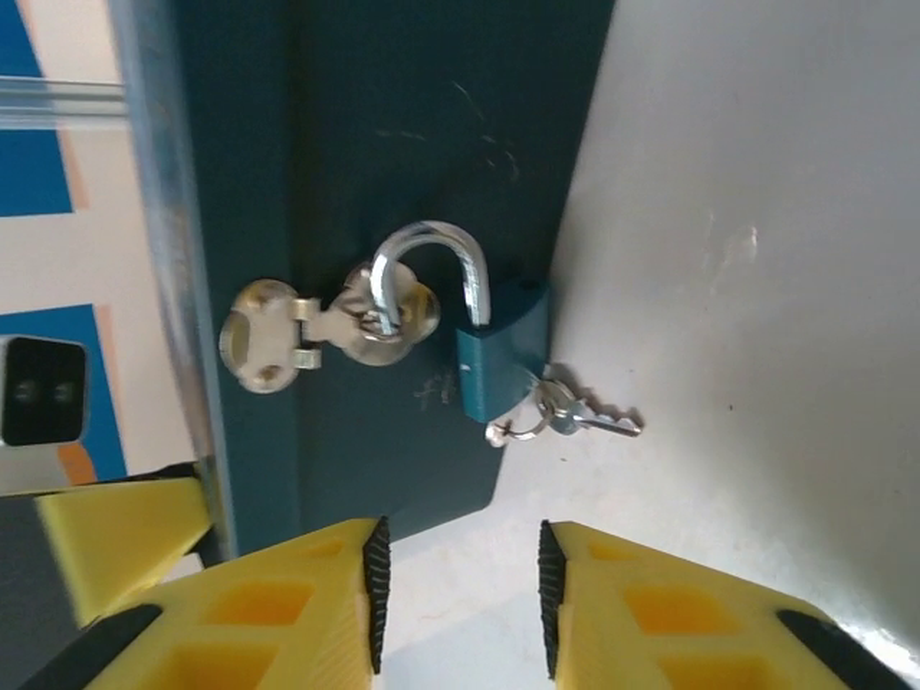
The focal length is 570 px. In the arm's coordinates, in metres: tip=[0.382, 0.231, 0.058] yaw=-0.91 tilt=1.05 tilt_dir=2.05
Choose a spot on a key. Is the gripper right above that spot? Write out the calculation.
Key: pixel (603, 421)
Where the gripper would land: (646, 480)
Offset right in the picture ~ -0.013 m
Offset up in the picture ~ 0.008 m
Picture right, in the arm's axes = (cos(yaw), sin(yaw)) = (cos(-0.91), sin(-0.91)) = (0.614, -0.790)
Picture up, in the arm's axes = (-sin(yaw), cos(yaw)) = (0.790, 0.614)
Move = offset right * picture right + offset up * picture up = -0.013 * (0.614, -0.790) + 0.008 * (0.790, 0.614) = (-0.002, 0.015) m
New position = tip + move = (0.382, 0.231) + (-0.002, 0.015) = (0.380, 0.246) m
Distance to move = sqrt((-0.002)**2 + 0.015**2) = 0.015 m
Lined up (within 0.02 m)? 0.015 < 0.02, so yes
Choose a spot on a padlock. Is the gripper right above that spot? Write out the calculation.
Padlock: pixel (503, 370)
Where the gripper would land: (646, 480)
Offset right in the picture ~ -0.026 m
Offset up in the picture ~ 0.018 m
Picture right, in the arm's axes = (cos(yaw), sin(yaw)) = (cos(-0.91), sin(-0.91)) = (0.614, -0.790)
Picture up, in the arm's axes = (-sin(yaw), cos(yaw)) = (0.790, 0.614)
Move = offset right * picture right + offset up * picture up = -0.026 * (0.614, -0.790) + 0.018 * (0.790, 0.614) = (-0.002, 0.032) m
New position = tip + move = (0.382, 0.231) + (-0.002, 0.032) = (0.380, 0.263) m
Distance to move = sqrt((-0.002)**2 + 0.032**2) = 0.032 m
Lined up (within 0.02 m)? 0.032 >= 0.02, so no
